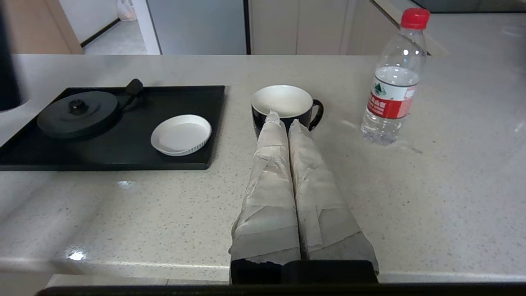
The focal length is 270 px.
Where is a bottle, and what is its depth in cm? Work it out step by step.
Position in the image: (402, 60)
Edge pixels: (376, 68), (418, 81)
Apparent span = sqrt((418 - 376)^2 + (81 - 68)^2) = 44 px
Real span: about 5.8 cm
Distance = focal length * real span / apparent span = 270 * 5.8 / 44 = 35.6 cm
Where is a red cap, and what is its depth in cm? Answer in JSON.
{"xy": [415, 17], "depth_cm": 32.0}
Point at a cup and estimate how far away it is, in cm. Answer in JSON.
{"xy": [284, 99], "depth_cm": 42.0}
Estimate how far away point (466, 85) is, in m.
0.579
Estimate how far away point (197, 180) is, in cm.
40.0
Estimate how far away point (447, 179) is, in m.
0.395
